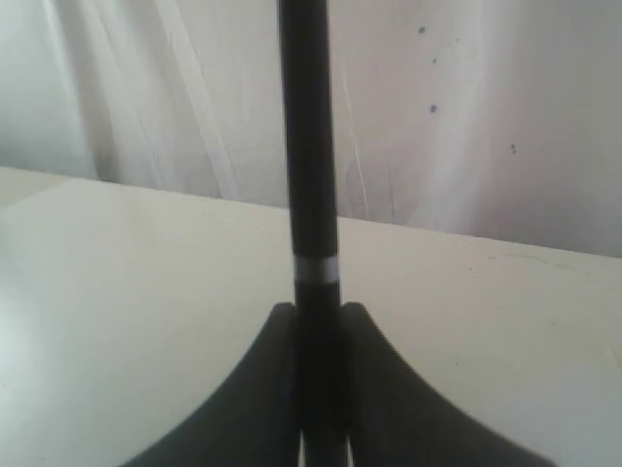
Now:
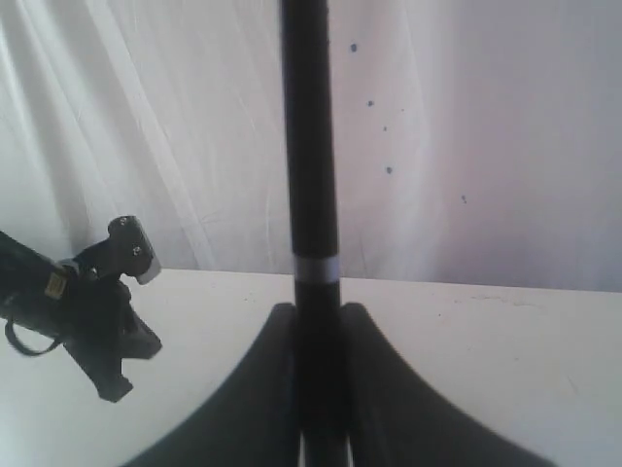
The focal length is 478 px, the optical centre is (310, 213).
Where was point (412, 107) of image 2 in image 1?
[470, 36]
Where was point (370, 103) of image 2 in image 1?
[422, 30]
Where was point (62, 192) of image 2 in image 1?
[89, 106]
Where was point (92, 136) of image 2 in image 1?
[121, 48]
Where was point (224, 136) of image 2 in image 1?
[258, 57]
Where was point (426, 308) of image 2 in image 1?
[455, 261]
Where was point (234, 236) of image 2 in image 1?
[259, 169]
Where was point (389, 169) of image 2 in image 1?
[434, 108]
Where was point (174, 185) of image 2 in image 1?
[201, 108]
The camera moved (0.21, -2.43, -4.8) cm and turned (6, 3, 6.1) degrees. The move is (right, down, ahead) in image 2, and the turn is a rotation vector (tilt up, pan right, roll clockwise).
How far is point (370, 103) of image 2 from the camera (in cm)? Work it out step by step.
Same point in image 1: (422, 30)
Lens distortion: small
Without the rotation = (422, 30) rotated by (-6, -3, -6.1) degrees = (376, 78)
Disparity in y = 78 − 103 = -25 px
Pixels from centre = 78 − 213 = -135 px
Depth = (focal length × move down − pixels from centre × move ahead) / disparity = (478 × (-2.43) − (-135) × (-4.8)) / (-25) = (-1161.54 − 648) / (-25) = -1809.54 / (-25) = 72.4 cm
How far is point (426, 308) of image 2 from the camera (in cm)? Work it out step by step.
Same point in image 1: (455, 261)
Lens distortion: small
Without the rotation = (455, 261) rotated by (-6, -3, -6.1) degrees = (437, 297)
Disparity in x = 437 − 426 = 11 px
Pixels from centre = 437 − 310 = 127 px
Depth = (focal length × move right − pixels from centre × move ahead) / disparity = (478 × 0.21 − 127 × (-4.8)) / 11 = (100.38 − (-609.6)) / 11 = 709.98 / 11 = 64.5 cm
